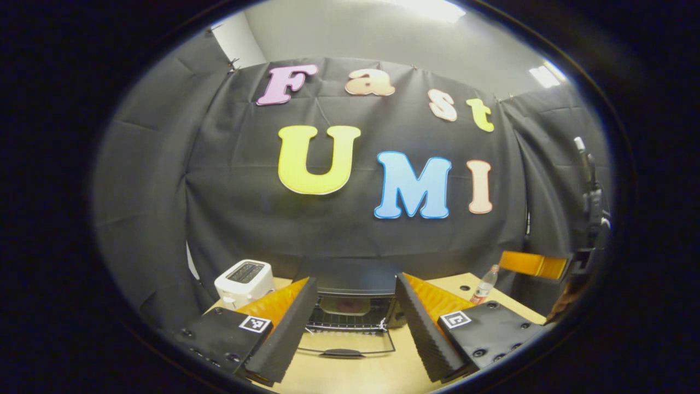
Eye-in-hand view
### Report the depth value at pixel (446, 288). Reply in plain English.
Roughly 61.2 centimetres.

### Not the pixel distance, the real one: how far is pixel (221, 142) from pixel (446, 288)? Reply in plain English.
About 131.5 centimetres, straight-line.

### Please tell me the depth of pixel (221, 142) as seen from the camera. Reply in plain English.
63.1 centimetres from the camera.

### Is pixel (351, 281) further back in the scene than pixel (321, 207)? Reply YES or NO.
NO.

### i need the depth for pixel (499, 183)
Reply in plain English.
Maybe 76.7 centimetres.

### pixel (250, 294) further than 70 centimetres from cam
Reply YES or NO.
NO.

### 26 centimetres — is pixel (307, 259) closer than that to the camera? Reply YES or NO.
NO.

